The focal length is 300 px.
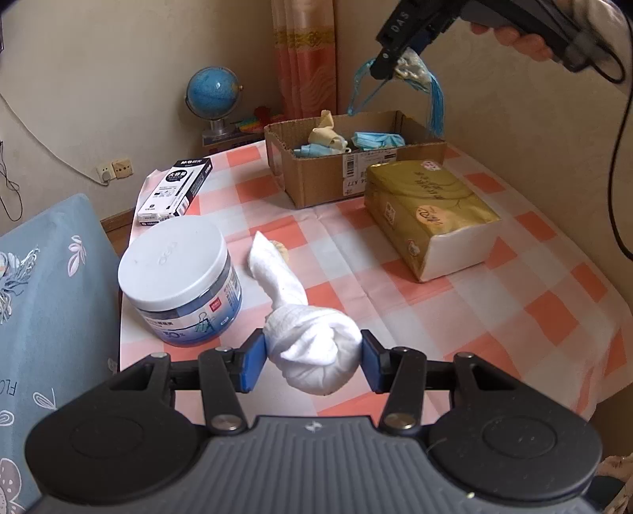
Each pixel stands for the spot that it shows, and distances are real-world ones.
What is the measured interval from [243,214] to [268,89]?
105.3 centimetres

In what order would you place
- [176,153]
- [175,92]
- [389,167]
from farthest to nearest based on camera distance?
[176,153] → [175,92] → [389,167]

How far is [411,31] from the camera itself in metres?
0.16

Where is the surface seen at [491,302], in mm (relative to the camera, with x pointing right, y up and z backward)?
(177, -36, -251)

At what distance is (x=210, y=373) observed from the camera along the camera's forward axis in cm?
8.3

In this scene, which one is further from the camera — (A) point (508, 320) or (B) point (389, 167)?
(B) point (389, 167)

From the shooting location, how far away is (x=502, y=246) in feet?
1.00

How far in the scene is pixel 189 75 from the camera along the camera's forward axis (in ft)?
3.12

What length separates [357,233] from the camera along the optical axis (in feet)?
1.07

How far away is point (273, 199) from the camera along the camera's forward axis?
1.254ft

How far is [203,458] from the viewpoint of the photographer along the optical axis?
47mm

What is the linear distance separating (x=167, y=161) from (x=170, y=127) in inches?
6.54

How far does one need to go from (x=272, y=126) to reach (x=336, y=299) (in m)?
0.28

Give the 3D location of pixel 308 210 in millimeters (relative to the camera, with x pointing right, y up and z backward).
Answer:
(-6, 69, -360)

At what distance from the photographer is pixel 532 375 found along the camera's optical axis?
19.2 cm

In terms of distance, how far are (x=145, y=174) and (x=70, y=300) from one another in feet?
2.77

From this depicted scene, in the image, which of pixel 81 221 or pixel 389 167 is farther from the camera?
pixel 81 221
